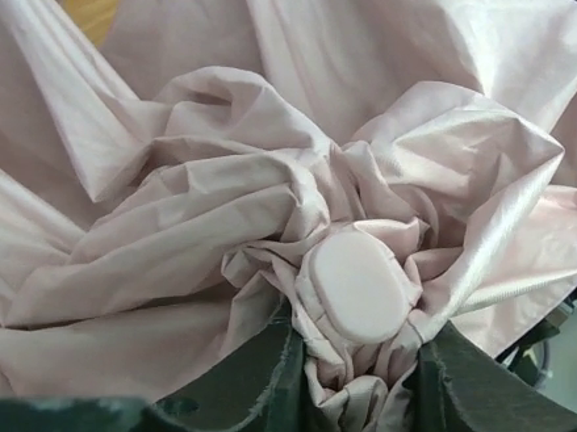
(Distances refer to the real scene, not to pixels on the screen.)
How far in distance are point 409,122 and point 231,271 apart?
5.3cm

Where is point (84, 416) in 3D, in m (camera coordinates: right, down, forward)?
(-0.012, 0.012, 0.036)

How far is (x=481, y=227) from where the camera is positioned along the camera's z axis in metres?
0.116

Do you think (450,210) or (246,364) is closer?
(246,364)

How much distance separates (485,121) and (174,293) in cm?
8.7

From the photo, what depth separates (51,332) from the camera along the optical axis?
0.541ft

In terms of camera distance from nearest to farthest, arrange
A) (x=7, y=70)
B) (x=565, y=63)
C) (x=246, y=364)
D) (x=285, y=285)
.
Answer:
(x=246, y=364) → (x=285, y=285) → (x=565, y=63) → (x=7, y=70)

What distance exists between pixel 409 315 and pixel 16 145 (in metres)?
0.137

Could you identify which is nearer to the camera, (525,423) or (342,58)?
(525,423)

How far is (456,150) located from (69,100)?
0.112 meters

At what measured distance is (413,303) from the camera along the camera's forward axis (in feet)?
0.355

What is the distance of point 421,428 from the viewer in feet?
0.315

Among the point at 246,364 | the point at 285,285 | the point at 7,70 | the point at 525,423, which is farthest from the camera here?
the point at 7,70

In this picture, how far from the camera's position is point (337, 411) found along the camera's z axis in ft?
0.343

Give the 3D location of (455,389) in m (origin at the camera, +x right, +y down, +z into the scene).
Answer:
(0.025, 0.026, 0.081)

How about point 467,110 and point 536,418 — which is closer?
point 536,418

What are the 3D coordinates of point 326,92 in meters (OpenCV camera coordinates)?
(0.011, -0.035, 0.161)

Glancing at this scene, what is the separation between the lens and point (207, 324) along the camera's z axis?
5.79 inches

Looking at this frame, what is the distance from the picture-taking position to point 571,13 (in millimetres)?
153

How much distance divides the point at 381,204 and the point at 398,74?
50 mm

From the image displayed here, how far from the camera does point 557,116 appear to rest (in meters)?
0.143

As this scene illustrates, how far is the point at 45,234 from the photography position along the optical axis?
17.7 centimetres
